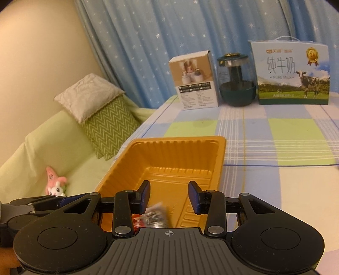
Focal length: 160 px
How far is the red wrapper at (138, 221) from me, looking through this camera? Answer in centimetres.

24.3 centimetres.

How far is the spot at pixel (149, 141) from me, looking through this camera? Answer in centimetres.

34.3 centimetres.

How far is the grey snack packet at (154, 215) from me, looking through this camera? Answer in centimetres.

24.0 centimetres.

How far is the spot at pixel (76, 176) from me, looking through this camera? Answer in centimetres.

104.9 centimetres.

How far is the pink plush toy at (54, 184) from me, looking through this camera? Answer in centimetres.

91.6 centimetres.

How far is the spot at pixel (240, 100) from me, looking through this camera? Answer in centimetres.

45.0 centimetres.

